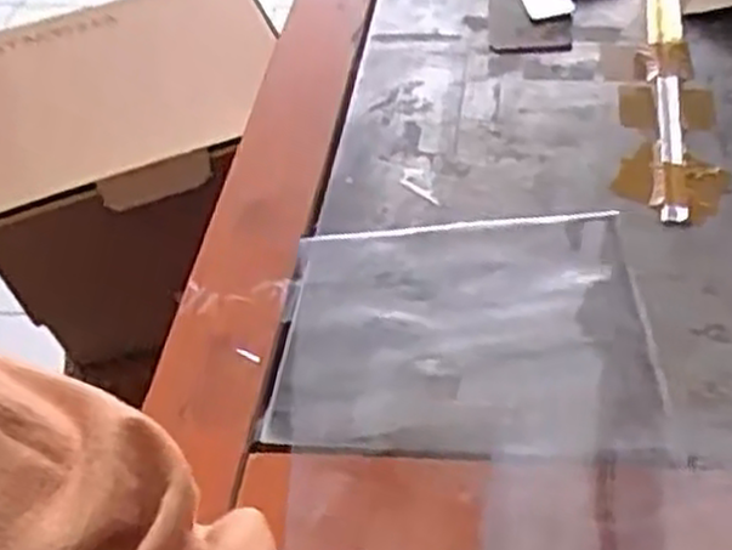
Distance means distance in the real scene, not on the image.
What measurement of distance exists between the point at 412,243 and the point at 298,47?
7.74 inches

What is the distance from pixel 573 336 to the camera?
0.36 metres

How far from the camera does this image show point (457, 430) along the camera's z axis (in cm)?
33.6

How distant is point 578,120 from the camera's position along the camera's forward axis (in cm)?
45.8

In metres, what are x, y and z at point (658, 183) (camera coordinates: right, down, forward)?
(0.138, -0.043, 0.417)

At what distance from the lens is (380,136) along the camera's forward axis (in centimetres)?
46.7

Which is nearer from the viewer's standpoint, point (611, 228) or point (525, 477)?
point (525, 477)

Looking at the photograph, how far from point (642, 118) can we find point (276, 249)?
0.20m

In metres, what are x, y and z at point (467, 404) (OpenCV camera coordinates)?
(0.040, 0.051, 0.345)

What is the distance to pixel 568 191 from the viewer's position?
0.42 meters

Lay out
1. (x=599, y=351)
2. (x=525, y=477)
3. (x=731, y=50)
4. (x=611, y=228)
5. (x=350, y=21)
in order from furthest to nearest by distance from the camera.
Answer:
1. (x=350, y=21)
2. (x=731, y=50)
3. (x=611, y=228)
4. (x=599, y=351)
5. (x=525, y=477)

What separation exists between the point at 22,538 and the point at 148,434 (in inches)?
1.58

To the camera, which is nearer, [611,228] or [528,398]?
[528,398]

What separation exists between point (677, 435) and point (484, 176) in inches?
6.52

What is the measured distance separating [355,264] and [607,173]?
131mm

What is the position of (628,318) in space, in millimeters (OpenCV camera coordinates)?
(109, 18, 364)

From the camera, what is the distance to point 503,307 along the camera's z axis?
37.9 cm

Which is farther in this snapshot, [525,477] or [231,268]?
[231,268]

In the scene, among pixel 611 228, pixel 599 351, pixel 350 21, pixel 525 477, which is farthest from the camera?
pixel 350 21

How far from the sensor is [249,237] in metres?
0.43

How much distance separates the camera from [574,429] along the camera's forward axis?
330 millimetres

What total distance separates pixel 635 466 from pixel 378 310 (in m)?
0.13

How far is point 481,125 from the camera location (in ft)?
1.52
